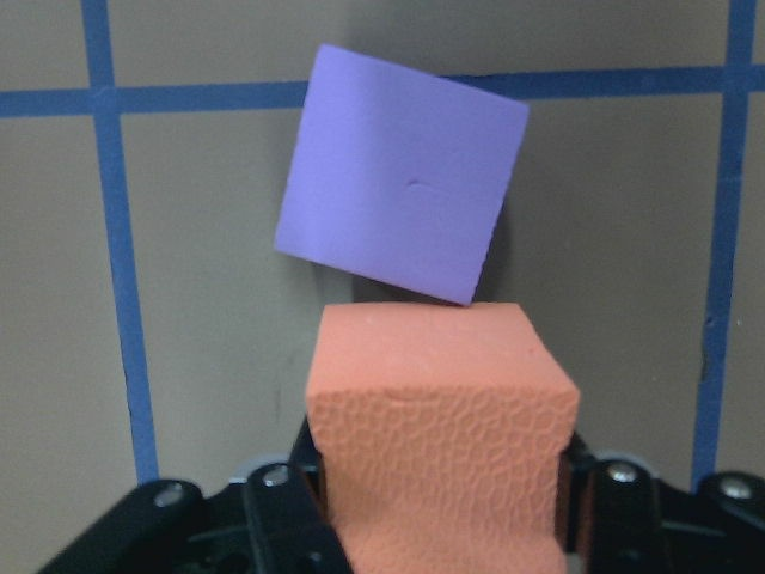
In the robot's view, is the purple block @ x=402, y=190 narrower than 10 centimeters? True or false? True.
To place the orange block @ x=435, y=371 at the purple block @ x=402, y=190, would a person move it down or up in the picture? Up.
